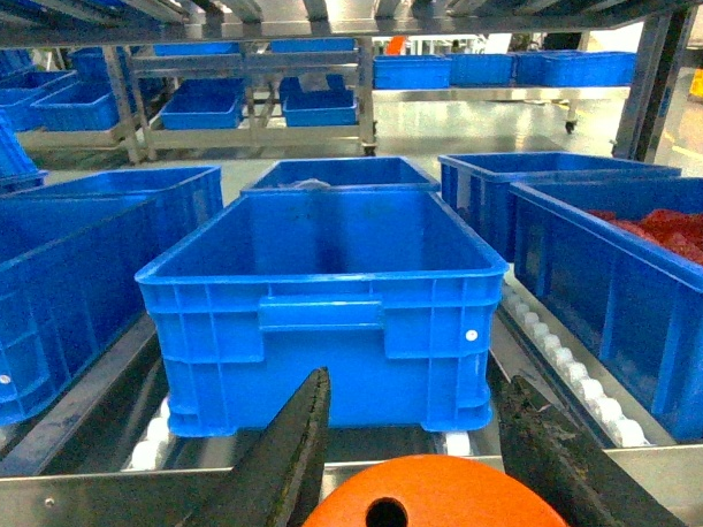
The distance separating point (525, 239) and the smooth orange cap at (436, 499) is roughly 77 centimeters.
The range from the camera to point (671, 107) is 99 centimeters.
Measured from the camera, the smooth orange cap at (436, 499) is 6 centimeters away.
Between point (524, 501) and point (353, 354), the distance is 34 centimeters.
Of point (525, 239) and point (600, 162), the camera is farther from point (600, 162).
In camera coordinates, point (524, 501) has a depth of 7 centimeters.
